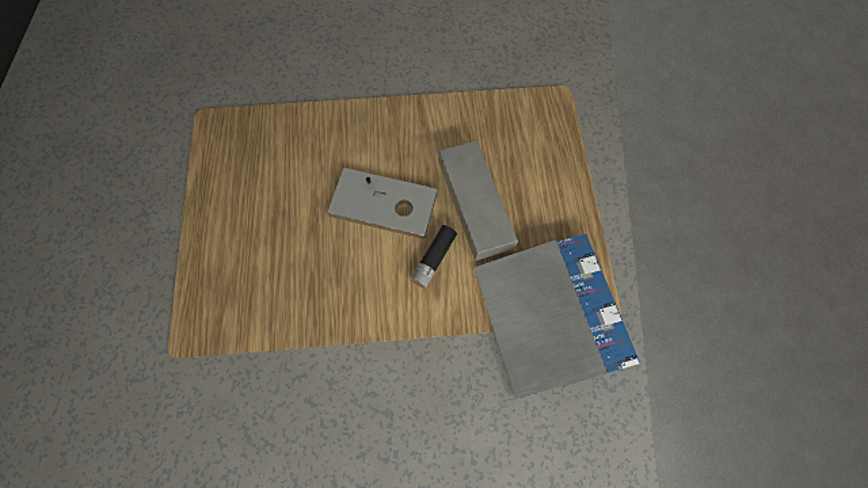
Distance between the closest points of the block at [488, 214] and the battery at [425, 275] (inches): 0.4
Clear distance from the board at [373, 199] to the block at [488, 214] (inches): 0.5
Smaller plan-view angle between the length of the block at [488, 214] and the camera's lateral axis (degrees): 72
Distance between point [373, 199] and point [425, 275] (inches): 4.0
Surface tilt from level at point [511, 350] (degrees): 16
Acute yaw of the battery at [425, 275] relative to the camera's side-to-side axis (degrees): 61
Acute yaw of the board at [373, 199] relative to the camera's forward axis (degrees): 77
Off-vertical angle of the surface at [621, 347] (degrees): 90
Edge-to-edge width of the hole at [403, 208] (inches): 0.7
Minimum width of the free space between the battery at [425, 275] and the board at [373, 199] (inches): 0.4
